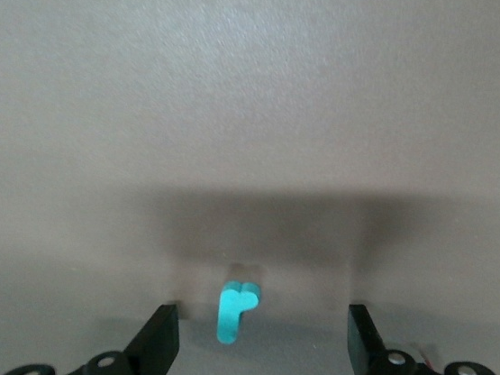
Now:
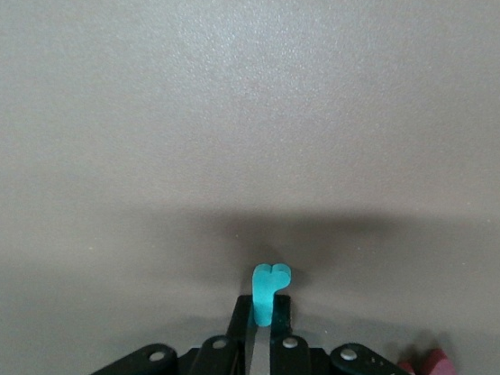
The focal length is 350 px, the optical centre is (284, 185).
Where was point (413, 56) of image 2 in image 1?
[403, 73]
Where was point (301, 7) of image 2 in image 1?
[287, 22]
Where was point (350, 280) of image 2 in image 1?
[337, 297]
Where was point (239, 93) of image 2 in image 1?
[223, 111]
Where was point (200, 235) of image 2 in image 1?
[186, 255]
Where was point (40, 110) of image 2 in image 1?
[13, 129]
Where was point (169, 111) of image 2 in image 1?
[151, 130]
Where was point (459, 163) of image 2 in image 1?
[447, 181]
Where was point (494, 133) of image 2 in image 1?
[482, 151]
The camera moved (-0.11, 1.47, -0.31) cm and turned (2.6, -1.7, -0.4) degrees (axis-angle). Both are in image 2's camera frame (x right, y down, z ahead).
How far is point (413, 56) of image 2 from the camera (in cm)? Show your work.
Match in image 1: (403, 73)
Lens distortion: small
With the camera's turn undone = (403, 73) rotated by (-2.6, 1.7, 0.4) degrees = (414, 90)
Shift in y = 90 - 56 = 34 px
Pixels from centre = 90 - 185 = -95 px
Depth = (focal length × move down - pixels from centre × move ahead) / shift = (350 × 1.47 - (-95) × (-0.31)) / 34 = (514.5 - 29.45) / 34 = 485.05 / 34 = 14.3 cm
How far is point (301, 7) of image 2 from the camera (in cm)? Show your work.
Match in image 1: (287, 22)
Lens distortion: small
With the camera's turn undone = (287, 22) rotated by (-2.6, 1.7, 0.4) degrees = (298, 41)
Shift in y = 41 - 7 = 34 px
Pixels from centre = 41 - 185 = -144 px
Depth = (focal length × move down - pixels from centre × move ahead) / shift = (350 × 1.47 - (-144) × (-0.31)) / 34 = (514.5 - 44.64) / 34 = 469.86 / 34 = 13.8 cm
